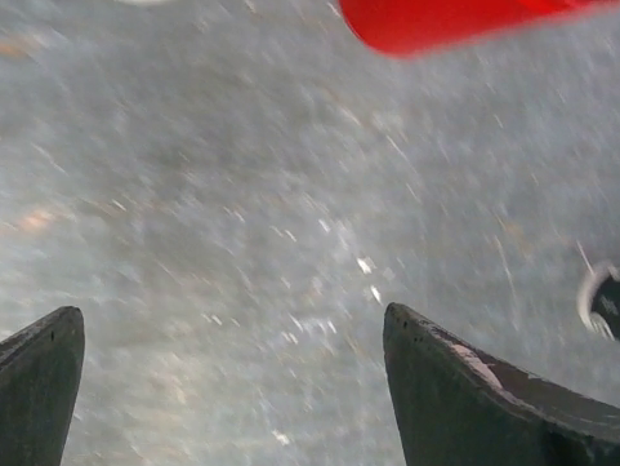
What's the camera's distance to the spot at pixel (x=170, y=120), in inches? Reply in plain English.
The spot at pixel (x=170, y=120) sits 13.6in from the camera.

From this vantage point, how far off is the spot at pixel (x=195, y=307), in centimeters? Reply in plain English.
The spot at pixel (x=195, y=307) sits 36.9cm from the camera.

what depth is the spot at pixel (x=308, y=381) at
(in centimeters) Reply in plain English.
The camera is separated from the spot at pixel (x=308, y=381) by 41.6cm.

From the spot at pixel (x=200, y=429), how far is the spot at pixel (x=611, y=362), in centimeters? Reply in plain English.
The actual distance between the spot at pixel (x=200, y=429) and the spot at pixel (x=611, y=362) is close to 39.7cm.

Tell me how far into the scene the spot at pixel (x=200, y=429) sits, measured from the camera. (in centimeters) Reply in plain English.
The range from the camera to the spot at pixel (x=200, y=429) is 38.3cm.

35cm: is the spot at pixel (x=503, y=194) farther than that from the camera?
yes

